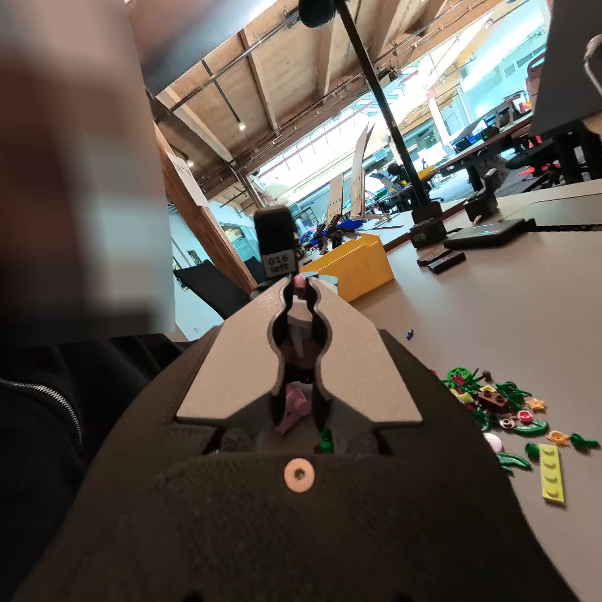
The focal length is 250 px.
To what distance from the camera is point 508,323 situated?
0.260 meters

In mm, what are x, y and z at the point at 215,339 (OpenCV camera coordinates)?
(-30, 14, 89)

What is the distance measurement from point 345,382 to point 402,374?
0.059 ft

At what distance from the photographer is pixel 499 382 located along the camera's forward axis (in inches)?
8.14

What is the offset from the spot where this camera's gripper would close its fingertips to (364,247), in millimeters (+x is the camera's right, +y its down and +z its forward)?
(134, -99, 379)

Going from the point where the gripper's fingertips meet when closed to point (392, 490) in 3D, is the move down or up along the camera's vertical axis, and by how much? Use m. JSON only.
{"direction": "down", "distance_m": 0.050}

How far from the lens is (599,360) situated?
7.13 inches

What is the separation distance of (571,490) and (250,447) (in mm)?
181

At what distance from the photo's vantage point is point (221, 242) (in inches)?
78.33

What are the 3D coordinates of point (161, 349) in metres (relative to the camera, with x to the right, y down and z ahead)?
(-0.216, 0.074, 0.390)

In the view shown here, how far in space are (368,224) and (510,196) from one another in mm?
1068

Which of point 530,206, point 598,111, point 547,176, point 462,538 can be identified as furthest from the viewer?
point 547,176

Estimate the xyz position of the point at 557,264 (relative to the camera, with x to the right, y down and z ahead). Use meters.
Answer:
(0.307, -0.044, 0.303)

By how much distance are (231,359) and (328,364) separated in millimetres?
31

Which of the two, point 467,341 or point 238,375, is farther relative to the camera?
point 467,341

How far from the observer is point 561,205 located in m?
0.437

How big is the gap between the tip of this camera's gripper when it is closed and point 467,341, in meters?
0.218

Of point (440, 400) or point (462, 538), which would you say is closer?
point (462, 538)

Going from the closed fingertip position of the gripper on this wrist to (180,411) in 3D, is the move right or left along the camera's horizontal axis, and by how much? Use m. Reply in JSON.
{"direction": "left", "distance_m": 0.031}

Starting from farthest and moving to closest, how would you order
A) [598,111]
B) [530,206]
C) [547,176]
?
[547,176], [530,206], [598,111]

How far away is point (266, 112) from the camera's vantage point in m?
4.918

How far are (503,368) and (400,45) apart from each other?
715.4cm

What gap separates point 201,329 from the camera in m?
4.509

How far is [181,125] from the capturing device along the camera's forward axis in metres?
4.061

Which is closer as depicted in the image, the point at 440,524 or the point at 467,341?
the point at 440,524

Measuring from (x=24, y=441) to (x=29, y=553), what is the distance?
0.259 ft

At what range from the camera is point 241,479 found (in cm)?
4.9
